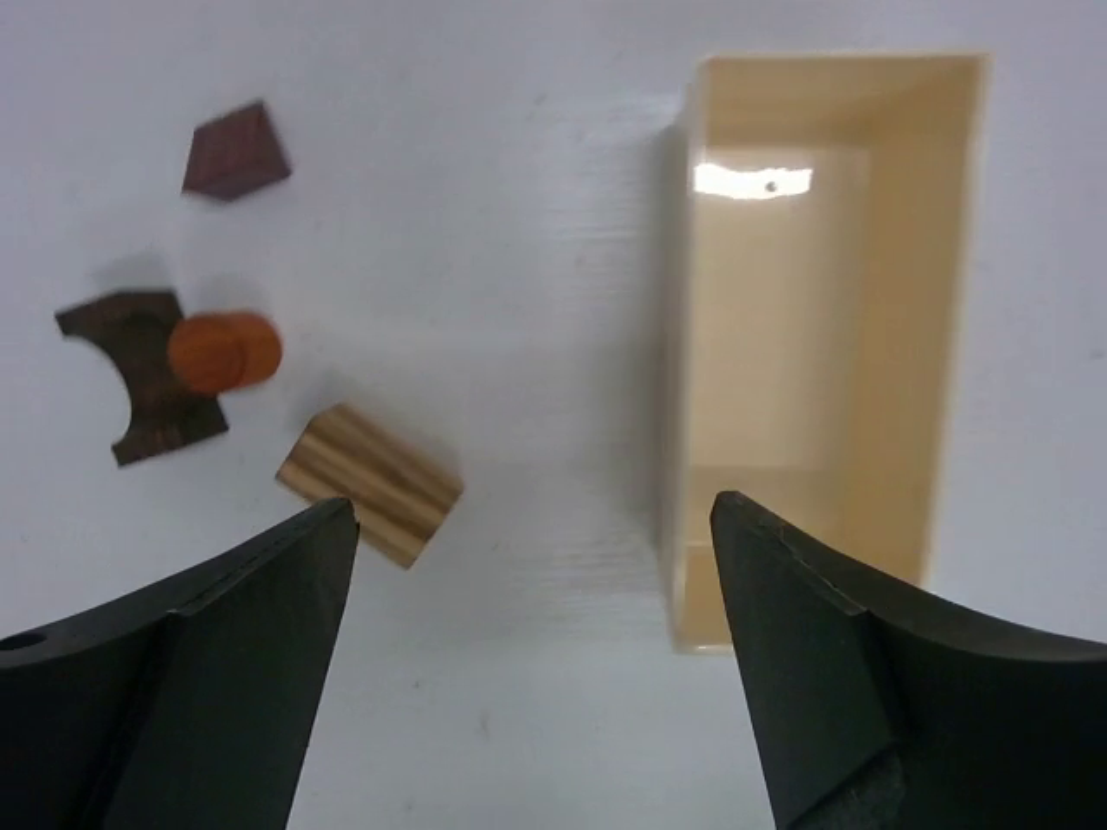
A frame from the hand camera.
### To put the dark brown arch dead centre, is aiming the camera a bit more to the right the correct fix?
No

### Stitching this image onto the right end of a panorama, would the pale cream open-topped box @ [820, 331] sit nearer the stitch line than the far edge?
No

### Which way, left or right, should you tell someone standing behind the camera and facing the same way to turn so the dark brown arch is straight ahead?
Left

### If the tan striped block @ [371, 485] were knocked straight sideways toward the closer of the photo's left and right edges, which edge would it head for, left or right?
Left

